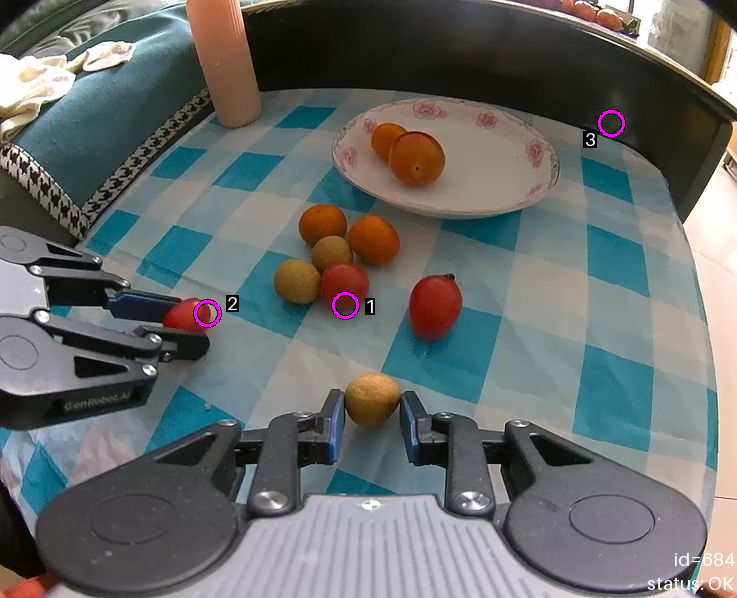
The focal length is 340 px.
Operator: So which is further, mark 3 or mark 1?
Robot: Between mark 3 and mark 1, the object deeper in the scene is mark 3.
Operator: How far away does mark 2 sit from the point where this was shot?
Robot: The distance between the lens and mark 2 is 0.20 m.
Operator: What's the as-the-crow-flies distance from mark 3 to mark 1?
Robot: The Euclidean distance from mark 3 to mark 1 measures 0.36 m.
